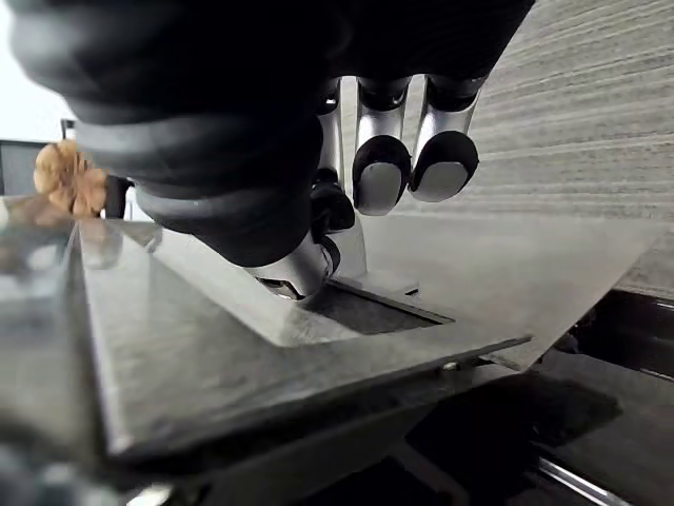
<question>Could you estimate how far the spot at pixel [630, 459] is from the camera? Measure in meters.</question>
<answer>0.157</answer>
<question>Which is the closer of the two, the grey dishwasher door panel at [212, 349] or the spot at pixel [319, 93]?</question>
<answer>spot at pixel [319, 93]</answer>
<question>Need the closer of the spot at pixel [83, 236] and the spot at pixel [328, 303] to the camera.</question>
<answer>spot at pixel [328, 303]</answer>
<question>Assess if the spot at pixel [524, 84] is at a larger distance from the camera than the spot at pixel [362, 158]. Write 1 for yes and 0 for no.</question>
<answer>1</answer>
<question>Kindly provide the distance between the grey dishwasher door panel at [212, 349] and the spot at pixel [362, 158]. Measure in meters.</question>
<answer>0.092</answer>
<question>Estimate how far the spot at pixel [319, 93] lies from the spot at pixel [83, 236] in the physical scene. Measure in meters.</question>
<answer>0.170</answer>
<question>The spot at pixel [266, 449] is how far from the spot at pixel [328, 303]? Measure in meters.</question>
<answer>0.076</answer>
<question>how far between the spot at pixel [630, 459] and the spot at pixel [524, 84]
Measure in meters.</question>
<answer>0.588</answer>
